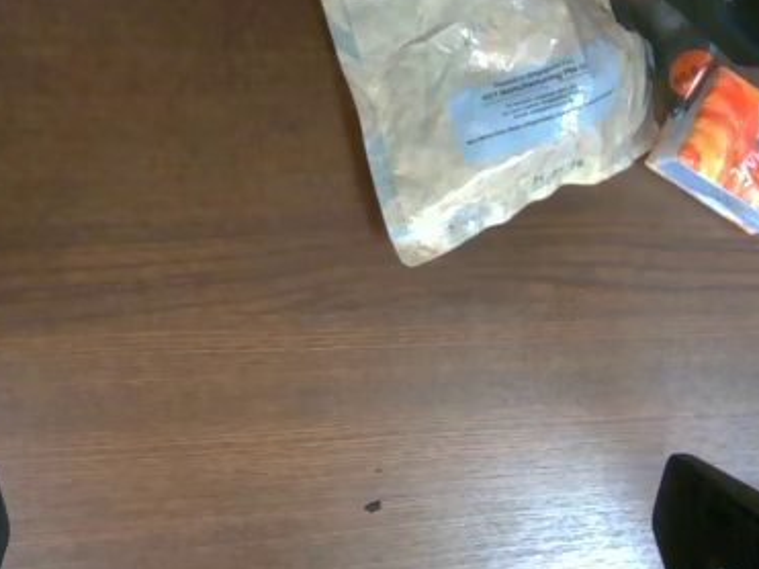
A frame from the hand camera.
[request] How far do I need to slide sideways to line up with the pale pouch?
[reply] right 0.07 m
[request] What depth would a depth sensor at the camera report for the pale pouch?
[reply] approx. 0.29 m
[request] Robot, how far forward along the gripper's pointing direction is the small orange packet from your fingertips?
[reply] approx. 0.23 m
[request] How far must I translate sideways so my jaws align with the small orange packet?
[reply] right 0.19 m
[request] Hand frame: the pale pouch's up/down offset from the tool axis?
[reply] up 0.02 m
